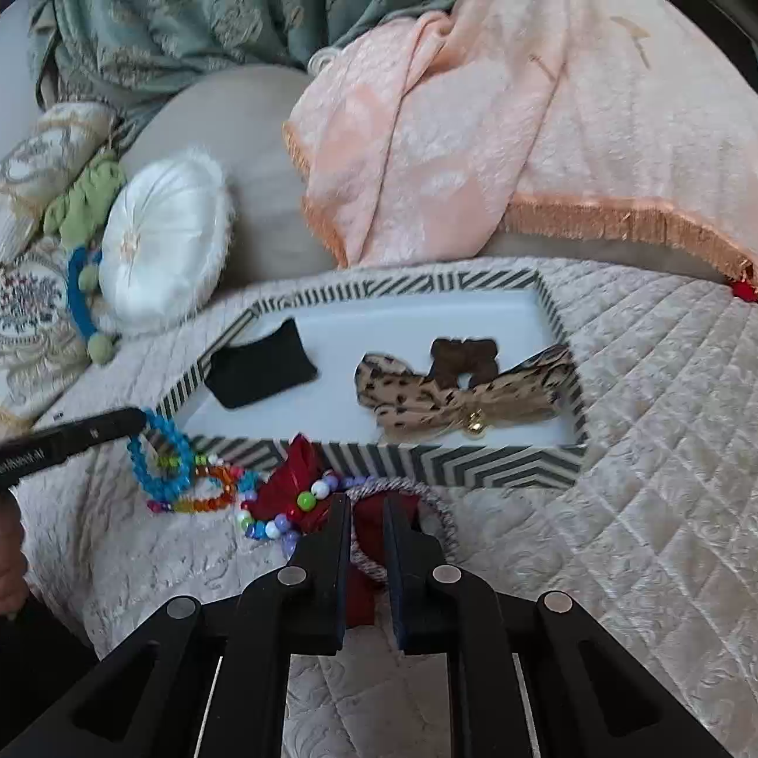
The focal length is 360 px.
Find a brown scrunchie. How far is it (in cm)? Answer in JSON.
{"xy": [464, 353], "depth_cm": 24.5}
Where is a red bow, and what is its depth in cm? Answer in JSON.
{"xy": [371, 525], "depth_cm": 15.8}
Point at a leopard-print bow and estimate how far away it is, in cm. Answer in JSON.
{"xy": [444, 397], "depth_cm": 21.7}
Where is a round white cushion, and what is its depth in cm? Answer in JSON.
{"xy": [164, 245], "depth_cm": 50.6}
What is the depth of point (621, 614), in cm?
11.2
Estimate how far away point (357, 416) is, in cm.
26.1
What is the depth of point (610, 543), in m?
0.140
